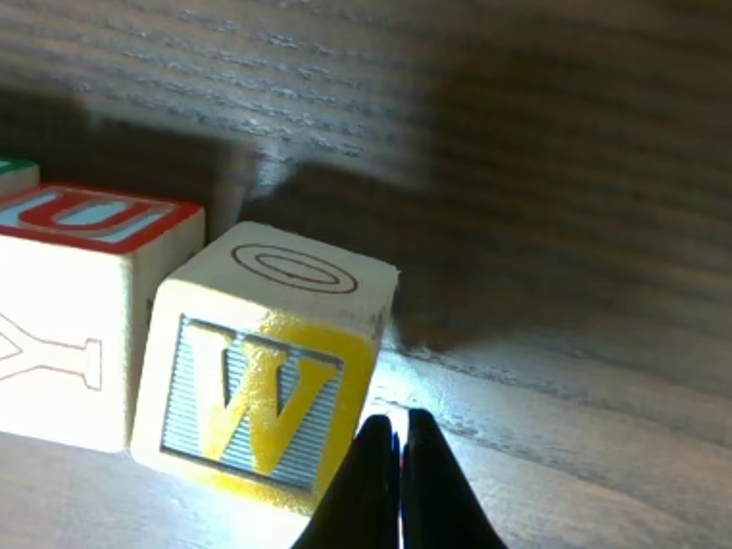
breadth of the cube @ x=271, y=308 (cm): 3
